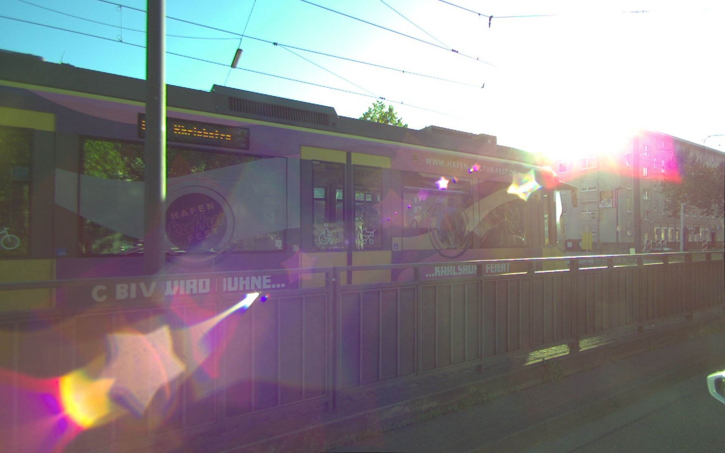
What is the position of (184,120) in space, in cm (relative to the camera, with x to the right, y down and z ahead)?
(-220, -126, 452)

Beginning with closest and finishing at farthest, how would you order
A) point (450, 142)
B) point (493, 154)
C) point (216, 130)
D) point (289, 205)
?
point (216, 130) < point (289, 205) < point (450, 142) < point (493, 154)

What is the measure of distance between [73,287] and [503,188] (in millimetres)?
6921

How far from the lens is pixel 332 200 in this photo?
549 cm

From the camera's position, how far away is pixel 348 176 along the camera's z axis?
8.14 meters

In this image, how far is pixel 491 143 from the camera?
762cm

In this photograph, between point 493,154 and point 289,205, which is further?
point 493,154

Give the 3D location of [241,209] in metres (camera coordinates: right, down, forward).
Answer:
(-1.59, -0.24, 4.77)

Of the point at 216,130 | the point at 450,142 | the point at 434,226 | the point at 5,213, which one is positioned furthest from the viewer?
the point at 450,142

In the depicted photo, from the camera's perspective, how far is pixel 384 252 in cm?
589

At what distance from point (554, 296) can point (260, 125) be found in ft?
13.3

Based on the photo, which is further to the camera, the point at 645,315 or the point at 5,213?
the point at 645,315

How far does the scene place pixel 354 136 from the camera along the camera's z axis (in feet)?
18.8

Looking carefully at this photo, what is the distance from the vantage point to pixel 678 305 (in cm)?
534

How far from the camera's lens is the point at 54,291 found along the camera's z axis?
381 centimetres

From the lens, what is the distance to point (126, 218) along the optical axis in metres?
4.14

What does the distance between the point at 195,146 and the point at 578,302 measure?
4.70m

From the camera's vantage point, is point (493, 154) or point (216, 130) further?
point (493, 154)

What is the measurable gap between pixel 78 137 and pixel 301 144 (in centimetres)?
251

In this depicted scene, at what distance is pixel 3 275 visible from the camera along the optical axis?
142 inches

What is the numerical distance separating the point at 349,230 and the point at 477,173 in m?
2.90

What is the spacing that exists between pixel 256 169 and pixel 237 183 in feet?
1.02

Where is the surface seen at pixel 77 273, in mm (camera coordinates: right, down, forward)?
(-3017, 448, 3897)
